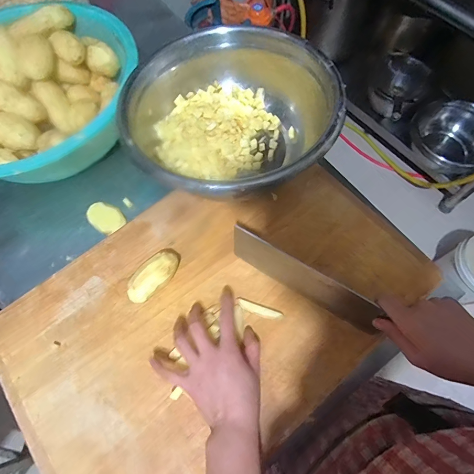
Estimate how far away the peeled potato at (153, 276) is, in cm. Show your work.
Opposite edges: (128, 297), (178, 253)
Actual size ≈ 9.7 cm
Apparent size = sqrt((178 - 128)^2 + (297 - 253)^2) = 67 px
Focal length ≈ 320 px
Depth = focal length * actual size / apparent size = 320 * 9.7 / 67 = 46.3 cm
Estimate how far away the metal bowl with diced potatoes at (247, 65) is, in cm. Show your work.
Opposite edges: (116, 114), (346, 114)
Actual size ≈ 36.9 cm
Apparent size = 346 - 116 = 230 px
Depth = focal length * actual size / apparent size = 320 * 36.9 / 230 = 51.3 cm
